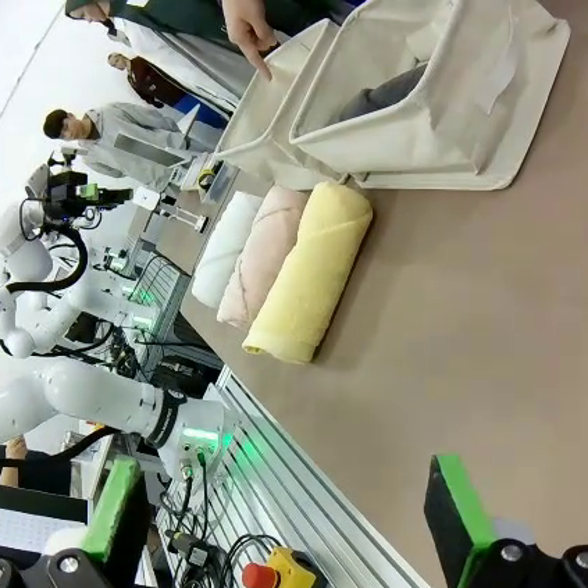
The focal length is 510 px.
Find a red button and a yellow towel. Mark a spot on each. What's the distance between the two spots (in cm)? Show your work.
Red button: pixel (255, 576), depth ≈ 63.0 cm
Yellow towel: pixel (310, 271), depth ≈ 55.6 cm
Gap in the image plane ≈ 39.9 cm
Depth gap = 63.0 - 55.6 = 7.4 cm
Distance = sqrt(gap in the image plane^2 + depth gap^2) = sqrt(39.9^2 + 7.4^2) = 40.6 cm
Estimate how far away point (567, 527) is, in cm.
27.1
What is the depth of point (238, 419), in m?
1.059
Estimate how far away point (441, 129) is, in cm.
37.1
